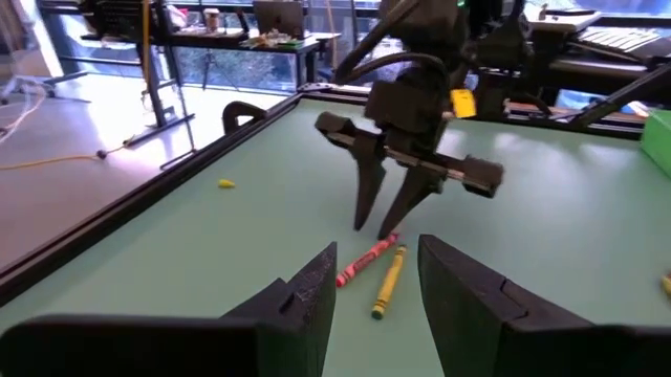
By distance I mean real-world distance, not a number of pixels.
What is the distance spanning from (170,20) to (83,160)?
3.671 ft

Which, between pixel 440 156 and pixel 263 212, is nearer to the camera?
pixel 440 156

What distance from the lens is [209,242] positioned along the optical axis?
317 mm

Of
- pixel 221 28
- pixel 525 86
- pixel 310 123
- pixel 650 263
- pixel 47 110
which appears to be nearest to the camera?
pixel 650 263

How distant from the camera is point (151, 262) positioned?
29.2cm

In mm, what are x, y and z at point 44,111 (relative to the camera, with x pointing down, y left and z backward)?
(-728, 2660, -3036)

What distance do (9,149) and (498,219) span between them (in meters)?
3.24

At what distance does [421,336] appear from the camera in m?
0.23

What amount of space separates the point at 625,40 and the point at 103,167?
2.64 meters

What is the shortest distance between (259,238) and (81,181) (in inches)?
89.04

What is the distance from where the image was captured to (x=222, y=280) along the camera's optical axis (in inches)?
10.89

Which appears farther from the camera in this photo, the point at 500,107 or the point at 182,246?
the point at 500,107

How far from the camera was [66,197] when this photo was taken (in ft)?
6.17

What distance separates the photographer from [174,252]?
303mm

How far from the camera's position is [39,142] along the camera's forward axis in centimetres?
248.0

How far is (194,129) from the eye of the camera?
2711 mm

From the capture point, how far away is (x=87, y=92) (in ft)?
11.20

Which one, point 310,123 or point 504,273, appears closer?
point 504,273

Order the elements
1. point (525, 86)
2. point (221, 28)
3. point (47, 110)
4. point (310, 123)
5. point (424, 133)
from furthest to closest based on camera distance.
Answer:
point (47, 110)
point (221, 28)
point (525, 86)
point (310, 123)
point (424, 133)

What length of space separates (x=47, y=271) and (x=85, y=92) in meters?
4.06

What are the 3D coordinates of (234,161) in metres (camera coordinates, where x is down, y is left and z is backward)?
(-0.041, 0.141, -0.459)

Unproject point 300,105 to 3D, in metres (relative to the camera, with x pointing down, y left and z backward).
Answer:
(-0.171, 0.075, -0.671)

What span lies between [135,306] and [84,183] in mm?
2229
